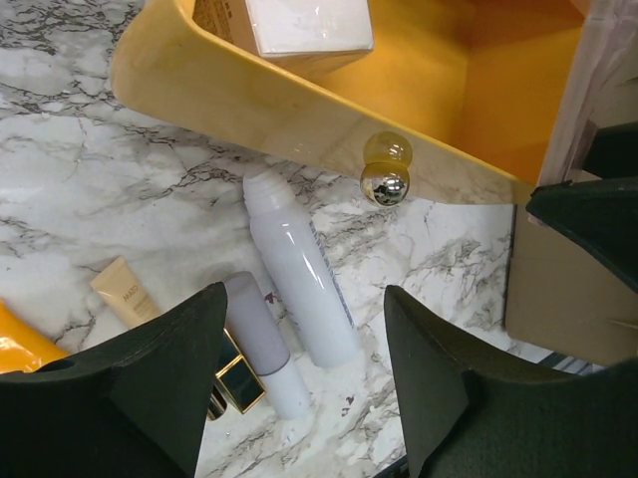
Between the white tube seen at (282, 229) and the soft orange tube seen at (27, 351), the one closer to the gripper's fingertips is the white tube.
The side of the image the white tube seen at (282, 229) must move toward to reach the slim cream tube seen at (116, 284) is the left.
